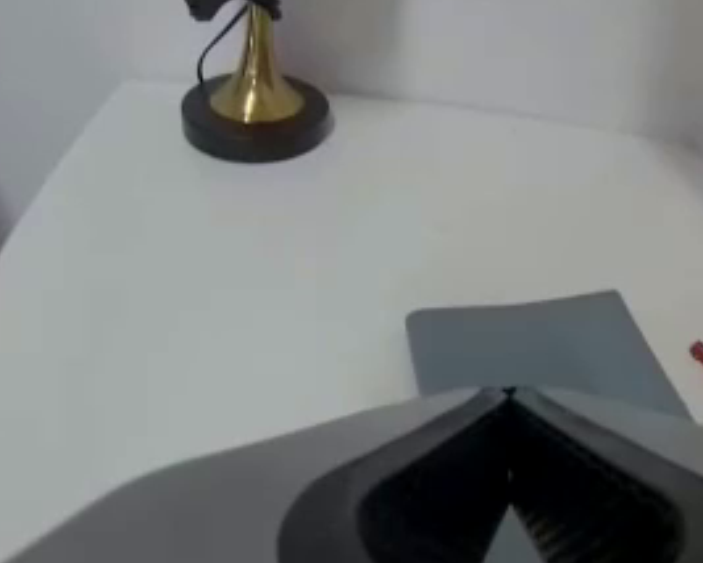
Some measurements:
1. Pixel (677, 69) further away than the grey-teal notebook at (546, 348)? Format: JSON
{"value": true}
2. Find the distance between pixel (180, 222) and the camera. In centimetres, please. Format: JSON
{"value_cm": 28.7}
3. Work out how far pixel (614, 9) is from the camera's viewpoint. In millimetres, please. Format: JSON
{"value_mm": 330}
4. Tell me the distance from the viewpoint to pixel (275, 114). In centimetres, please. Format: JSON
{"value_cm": 33.7}
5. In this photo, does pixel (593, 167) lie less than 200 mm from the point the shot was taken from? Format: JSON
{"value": false}
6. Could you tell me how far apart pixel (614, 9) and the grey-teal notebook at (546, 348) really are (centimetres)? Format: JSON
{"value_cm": 43.4}
